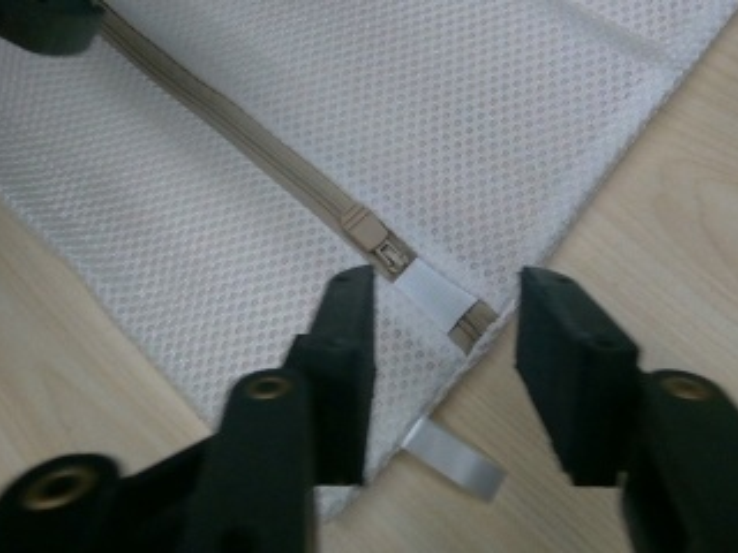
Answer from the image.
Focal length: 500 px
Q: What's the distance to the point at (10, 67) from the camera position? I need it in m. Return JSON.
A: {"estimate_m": 0.222}
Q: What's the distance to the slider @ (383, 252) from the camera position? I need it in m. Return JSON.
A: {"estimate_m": 0.171}
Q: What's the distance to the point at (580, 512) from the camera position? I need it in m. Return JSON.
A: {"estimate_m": 0.140}
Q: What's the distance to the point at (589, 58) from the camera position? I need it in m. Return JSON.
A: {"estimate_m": 0.175}
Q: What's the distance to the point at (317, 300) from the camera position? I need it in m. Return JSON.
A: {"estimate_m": 0.170}
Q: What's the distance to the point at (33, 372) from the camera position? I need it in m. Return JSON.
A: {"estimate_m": 0.183}
